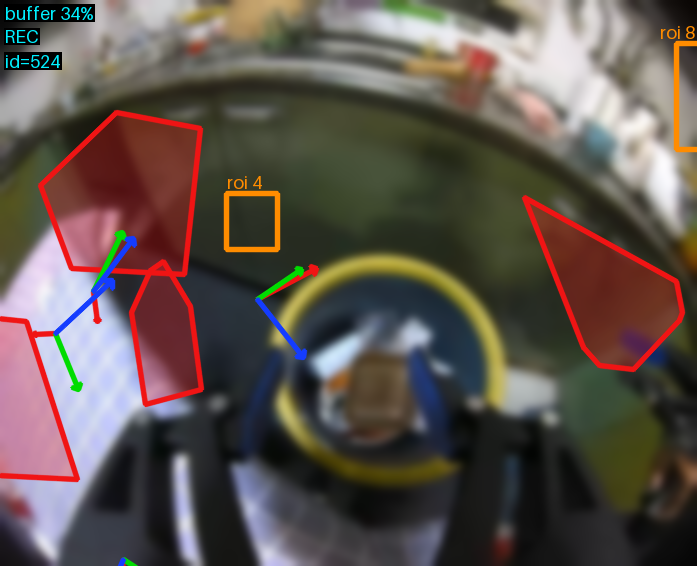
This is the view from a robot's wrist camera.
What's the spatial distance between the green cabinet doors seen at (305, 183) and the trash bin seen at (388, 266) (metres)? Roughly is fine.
0.31 metres
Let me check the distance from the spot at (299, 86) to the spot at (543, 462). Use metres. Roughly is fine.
0.48 metres
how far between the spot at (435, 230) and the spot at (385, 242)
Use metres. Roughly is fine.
0.12 metres
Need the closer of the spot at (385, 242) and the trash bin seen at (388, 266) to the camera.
the trash bin seen at (388, 266)
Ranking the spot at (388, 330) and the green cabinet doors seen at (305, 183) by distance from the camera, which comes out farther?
the green cabinet doors seen at (305, 183)
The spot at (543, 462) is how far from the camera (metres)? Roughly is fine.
0.04 metres
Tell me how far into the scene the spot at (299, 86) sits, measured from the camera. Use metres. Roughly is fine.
0.33 metres
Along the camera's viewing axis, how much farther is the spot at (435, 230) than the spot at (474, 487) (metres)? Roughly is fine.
0.46 metres
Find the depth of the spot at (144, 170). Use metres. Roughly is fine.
0.58 metres
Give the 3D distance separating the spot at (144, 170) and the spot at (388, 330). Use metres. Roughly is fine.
0.81 metres
